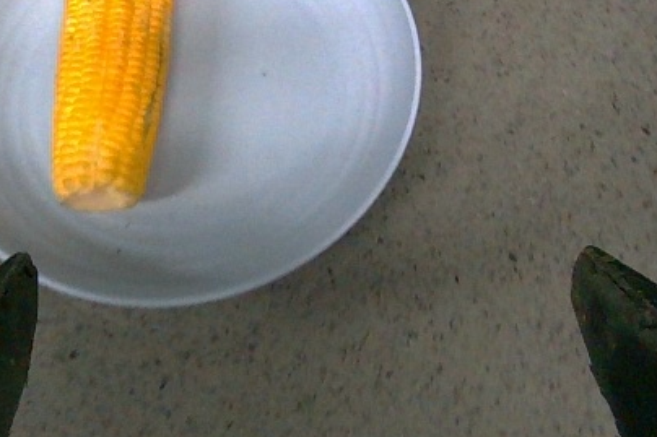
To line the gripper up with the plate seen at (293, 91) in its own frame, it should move 1.2 cm right and 7.2 cm down.
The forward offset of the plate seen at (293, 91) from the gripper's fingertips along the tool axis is 19.8 cm.
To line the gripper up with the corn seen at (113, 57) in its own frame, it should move 6.6 cm left and 4.4 cm down.
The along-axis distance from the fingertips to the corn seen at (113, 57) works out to 17.6 cm.
